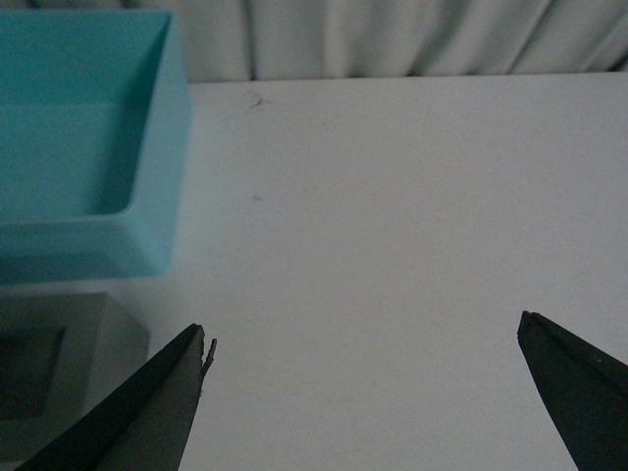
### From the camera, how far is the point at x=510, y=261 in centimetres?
35.9 cm

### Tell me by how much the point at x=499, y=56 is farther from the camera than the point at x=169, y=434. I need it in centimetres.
38.7 cm

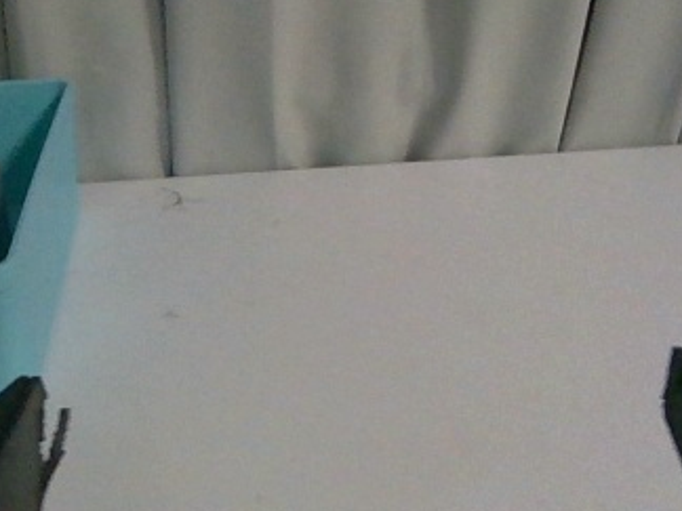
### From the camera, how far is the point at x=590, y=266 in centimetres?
58.6 cm

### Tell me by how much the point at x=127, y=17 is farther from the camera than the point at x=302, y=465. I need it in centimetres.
14.5 cm

